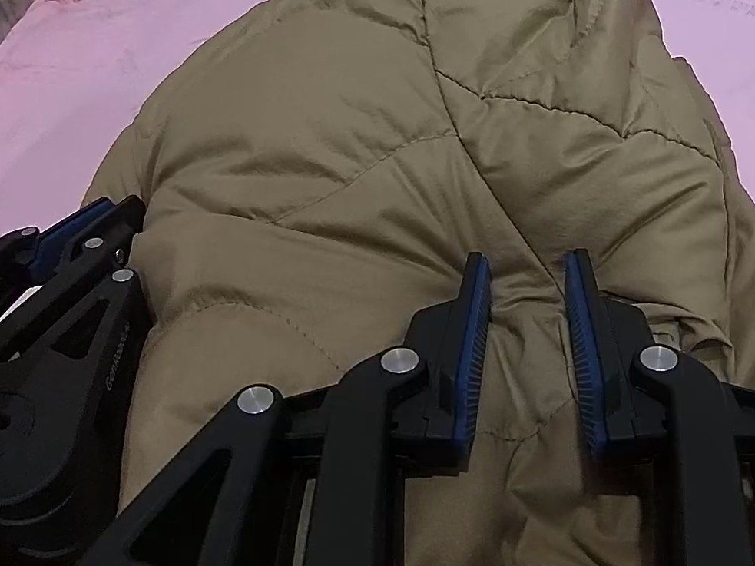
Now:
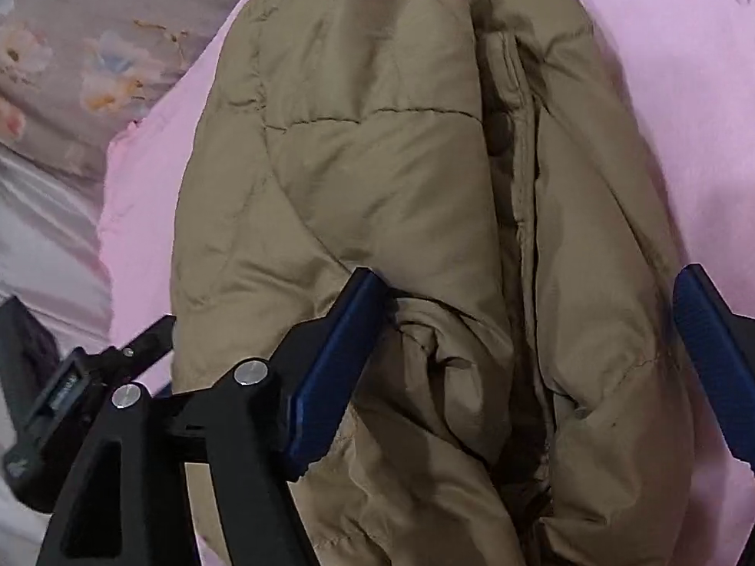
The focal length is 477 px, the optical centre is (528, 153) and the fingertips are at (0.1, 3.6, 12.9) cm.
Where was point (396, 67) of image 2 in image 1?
[651, 97]
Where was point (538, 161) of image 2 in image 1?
[741, 218]
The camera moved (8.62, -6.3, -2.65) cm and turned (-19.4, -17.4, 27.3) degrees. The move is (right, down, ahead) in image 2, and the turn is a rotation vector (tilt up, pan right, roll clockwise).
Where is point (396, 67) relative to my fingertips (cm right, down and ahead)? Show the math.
Same point in image 1: (651, 97)
Lens distortion: small
With the camera's turn undone = (651, 97) rotated by (19.4, 17.4, -27.3) degrees = (751, -205)
Parallax in x = 751 - 396 = 355 px
Pixels from centre = 751 - 528 = 223 px
Depth = (focal length * move right - pixels from centre * move ahead) / parallax = (477 * 8.62 - 223 * (-2.65)) / 355 = (4111.74 - (-590.95)) / 355 = 4702.69 / 355 = 13.2 cm
Right of the camera ~ -3.8 cm
Down from the camera ~ -2.5 cm
From the fingertips = (right, down, depth) - fingertips = (-3.8, -2.5, 13.2) - (0.1, 3.6, 12.9) = (-3.9, -6.1, 0.3) cm
Between the fingers? no
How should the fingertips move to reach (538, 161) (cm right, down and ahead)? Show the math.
Same point in image 1: (741, 218)
Lens distortion: large, but it mostly cancels out here
With the camera's turn undone = (741, 218) rotated by (19.4, 17.4, -27.3) degrees = (929, -122)
Parallax in x = 929 - 538 = 391 px
Pixels from centre = 929 - 528 = 401 px
Depth = (focal length * move right - pixels from centre * move ahead) / parallax = (477 * 8.62 - 401 * (-2.65)) / 391 = (4111.74 - (-1062.65)) / 391 = 5174.39 / 391 = 13.2 cm
Right of the camera = (x - centre x) * depth / focal length = (538 - 528) * 13.2 / 477 = 0.3 cm
Down from the camera = (y - centre y) * depth / focal length = (161 - 153) * 13.2 / 477 = 0.2 cm
From the fingertips = (right, down, depth) - fingertips = (0.3, 0.2, 13.2) - (0.1, 3.6, 12.9) = (0.2, -3.4, 0.3) cm
Between the fingers? no
